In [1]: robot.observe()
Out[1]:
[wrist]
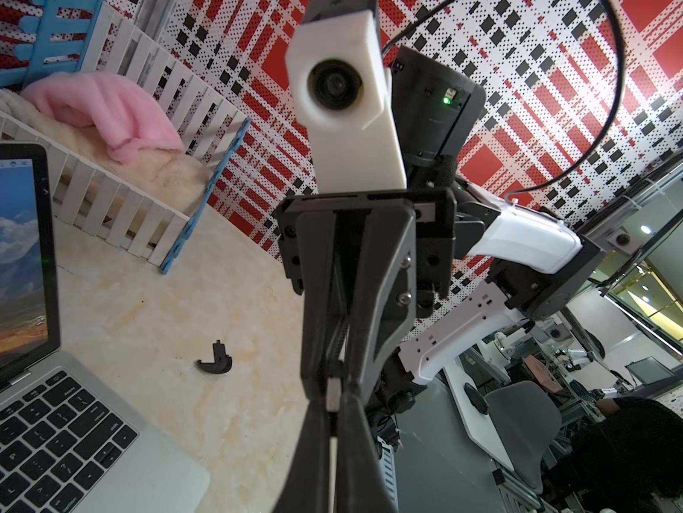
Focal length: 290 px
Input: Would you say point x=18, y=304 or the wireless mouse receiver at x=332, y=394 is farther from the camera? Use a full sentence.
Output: When point x=18, y=304 and the wireless mouse receiver at x=332, y=394 are compared by camera distance, the farther is point x=18, y=304.
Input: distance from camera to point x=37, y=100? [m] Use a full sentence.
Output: The camera is separated from point x=37, y=100 by 0.377 meters.
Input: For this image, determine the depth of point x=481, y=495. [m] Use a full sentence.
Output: The distance from the camera to point x=481, y=495 is 0.658 meters.
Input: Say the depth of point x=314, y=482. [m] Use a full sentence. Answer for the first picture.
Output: In camera coordinates, point x=314, y=482 has a depth of 0.061 meters.
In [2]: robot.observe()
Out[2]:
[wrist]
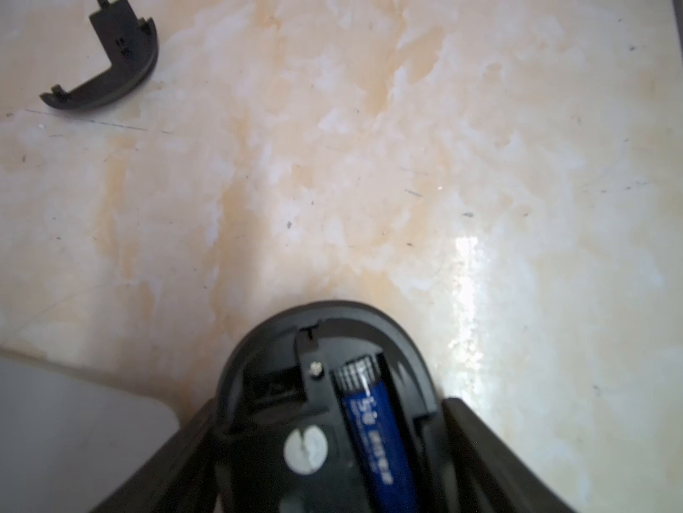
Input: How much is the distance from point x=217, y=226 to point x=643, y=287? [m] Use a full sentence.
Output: Taking depth into account, point x=217, y=226 and point x=643, y=287 are 0.155 meters apart.
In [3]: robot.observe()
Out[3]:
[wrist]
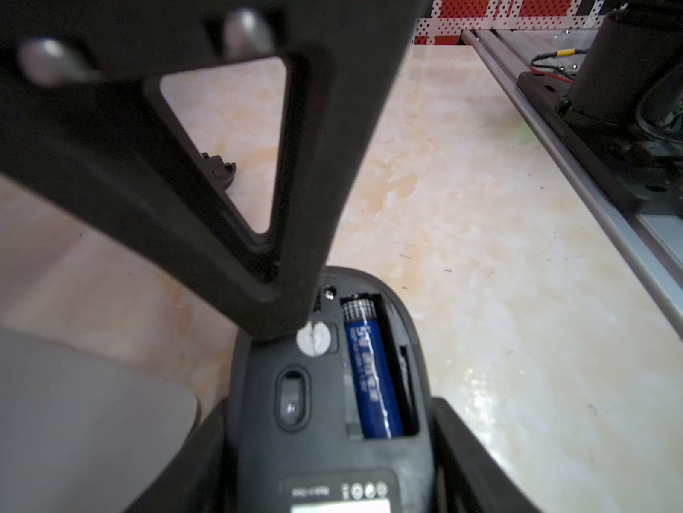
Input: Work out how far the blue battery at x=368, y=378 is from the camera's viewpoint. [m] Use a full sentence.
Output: The estimated depth of the blue battery at x=368, y=378 from the camera is 0.081 meters.
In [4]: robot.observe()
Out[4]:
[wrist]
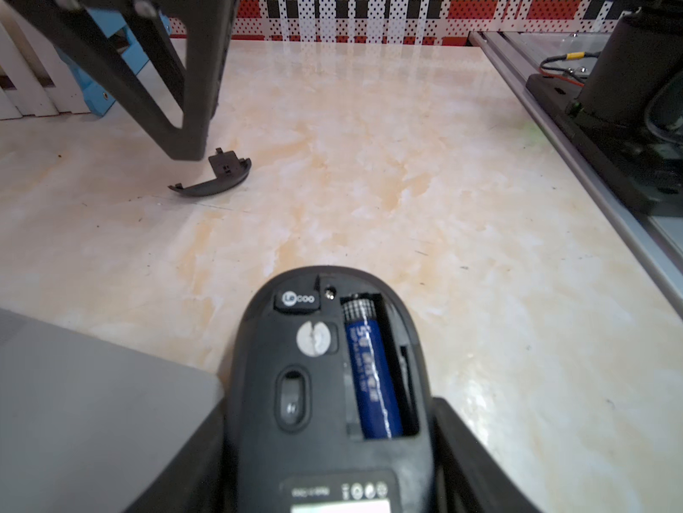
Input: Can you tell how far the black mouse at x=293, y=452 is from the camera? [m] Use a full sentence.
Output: The black mouse at x=293, y=452 lies at roughly 0.069 meters from the camera.
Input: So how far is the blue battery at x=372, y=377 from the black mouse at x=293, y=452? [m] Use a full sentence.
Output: distance from the blue battery at x=372, y=377 to the black mouse at x=293, y=452 is roughly 0.027 meters
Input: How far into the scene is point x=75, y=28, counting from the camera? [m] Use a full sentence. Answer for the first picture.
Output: The image puts point x=75, y=28 at a depth of 0.436 meters.
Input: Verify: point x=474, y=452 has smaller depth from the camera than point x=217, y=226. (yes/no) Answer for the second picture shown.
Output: Yes.
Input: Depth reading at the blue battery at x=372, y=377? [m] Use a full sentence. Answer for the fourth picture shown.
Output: From the lens, the blue battery at x=372, y=377 is about 0.081 meters away.
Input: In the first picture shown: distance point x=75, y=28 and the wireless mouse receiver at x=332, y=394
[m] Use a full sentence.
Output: The Euclidean distance from point x=75, y=28 to the wireless mouse receiver at x=332, y=394 measures 0.661 meters.
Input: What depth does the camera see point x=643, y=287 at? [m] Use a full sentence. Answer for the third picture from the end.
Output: Seen from the camera, point x=643, y=287 lies at a depth of 0.105 meters.
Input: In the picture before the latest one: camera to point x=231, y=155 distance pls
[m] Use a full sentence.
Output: Measured from the camera, point x=231, y=155 is 0.214 meters away.
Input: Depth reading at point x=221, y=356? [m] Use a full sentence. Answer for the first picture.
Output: The z-distance from the camera to point x=221, y=356 is 0.429 meters.
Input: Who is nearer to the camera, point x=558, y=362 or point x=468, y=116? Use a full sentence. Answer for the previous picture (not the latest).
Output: For point x=558, y=362 versus point x=468, y=116, closer to the camera is point x=558, y=362.
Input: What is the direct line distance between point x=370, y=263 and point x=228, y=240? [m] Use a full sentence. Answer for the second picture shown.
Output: The straight-line distance between point x=370, y=263 and point x=228, y=240 is 0.055 meters.
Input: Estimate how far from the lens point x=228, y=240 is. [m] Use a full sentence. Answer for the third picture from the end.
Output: The estimated depth of point x=228, y=240 from the camera is 0.109 meters.
